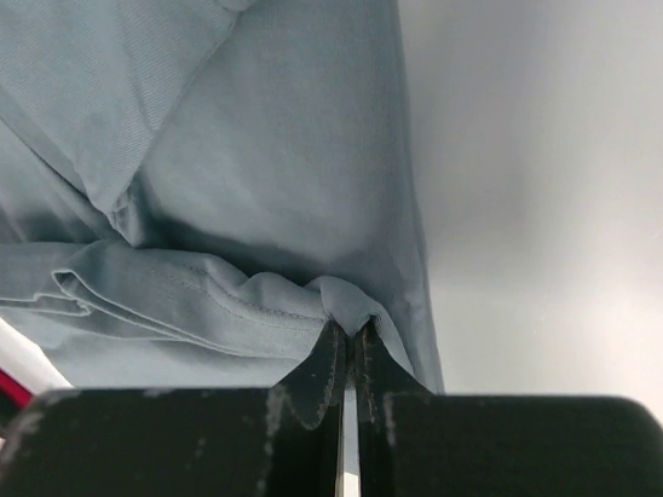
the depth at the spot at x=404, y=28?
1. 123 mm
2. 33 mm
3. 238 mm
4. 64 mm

1

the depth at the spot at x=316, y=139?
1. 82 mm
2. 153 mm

2

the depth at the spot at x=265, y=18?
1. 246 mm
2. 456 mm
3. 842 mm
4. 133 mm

4

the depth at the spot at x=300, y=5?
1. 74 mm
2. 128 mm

2

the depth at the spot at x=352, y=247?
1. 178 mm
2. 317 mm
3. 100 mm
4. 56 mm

1

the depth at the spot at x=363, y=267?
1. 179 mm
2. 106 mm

1

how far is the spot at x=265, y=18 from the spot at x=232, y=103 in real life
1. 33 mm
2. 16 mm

1

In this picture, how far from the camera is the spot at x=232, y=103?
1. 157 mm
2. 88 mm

1

